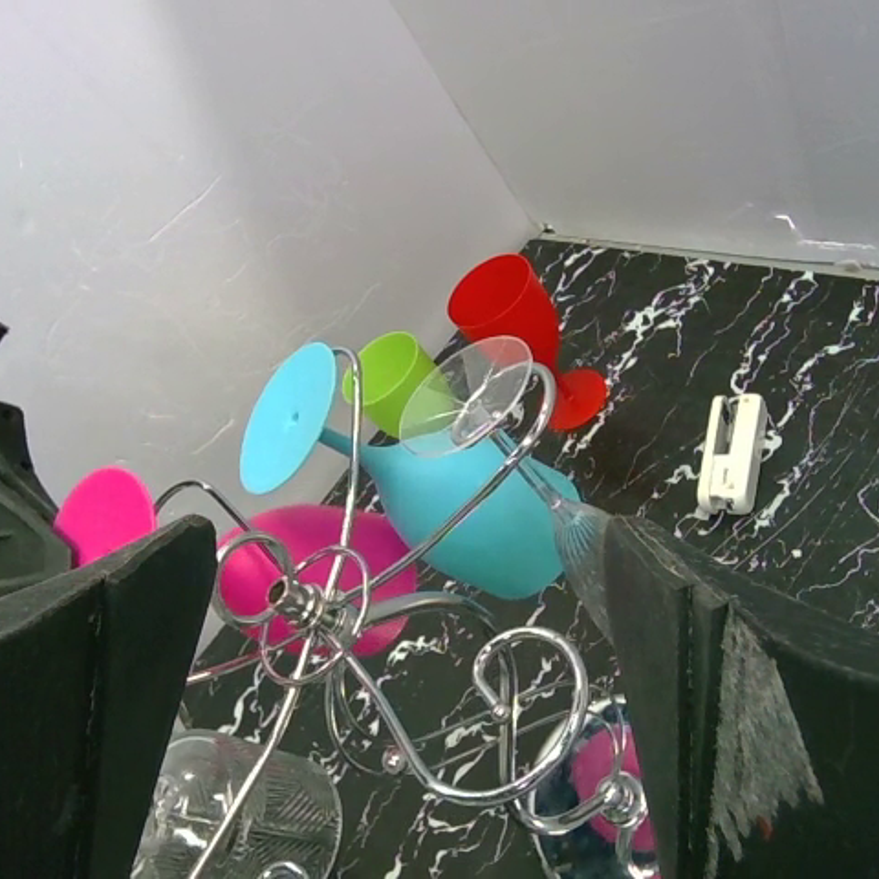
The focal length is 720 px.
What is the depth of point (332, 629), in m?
0.265
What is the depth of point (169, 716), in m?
0.121
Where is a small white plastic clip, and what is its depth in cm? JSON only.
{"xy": [735, 434], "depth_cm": 56.4}
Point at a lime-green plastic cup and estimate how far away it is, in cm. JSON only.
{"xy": [394, 361], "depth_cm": 66.5}
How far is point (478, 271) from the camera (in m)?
0.646
